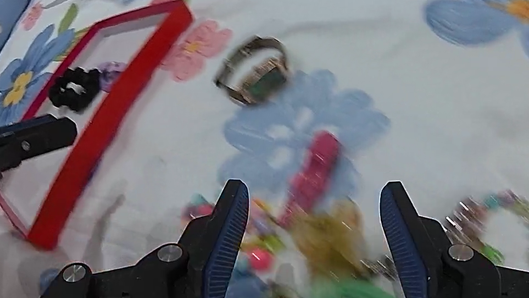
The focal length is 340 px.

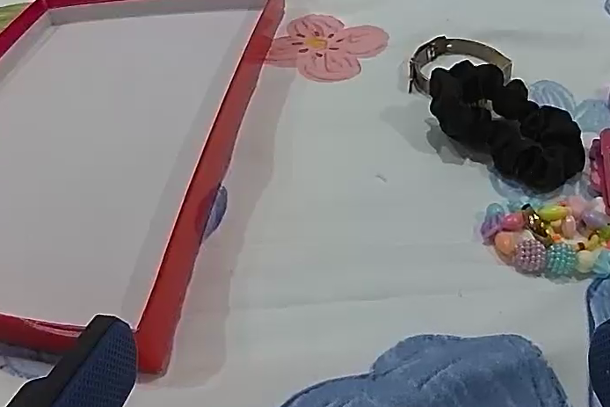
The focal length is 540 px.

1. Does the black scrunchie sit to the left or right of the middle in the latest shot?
right
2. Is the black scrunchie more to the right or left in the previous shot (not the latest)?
left
